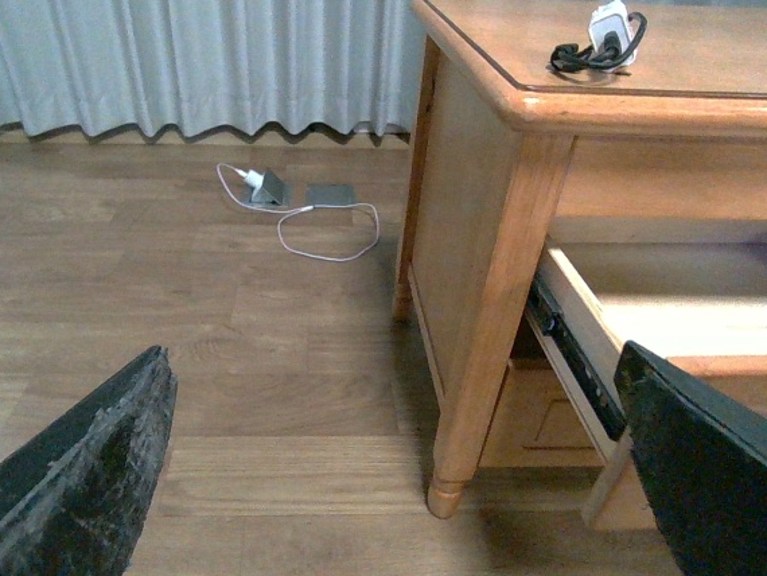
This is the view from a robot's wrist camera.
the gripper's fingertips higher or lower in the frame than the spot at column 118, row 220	lower
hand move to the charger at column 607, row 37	right 6.7 inches, up 0.9 inches, forward 11.7 inches
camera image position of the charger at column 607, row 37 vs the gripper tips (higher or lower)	higher
